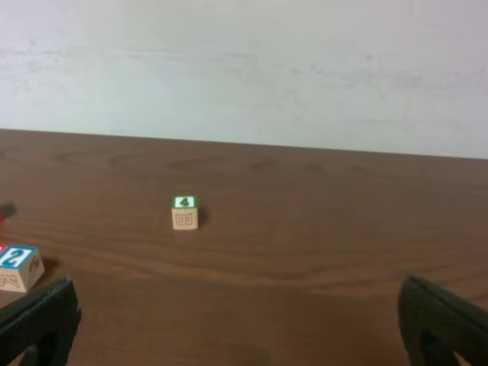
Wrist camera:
Looking down the gripper's axis, the fingertips are behind the block seen at (17, 267) by 15.9cm.
Relative to my fingers, the block seen at (17, 267) is on my left.
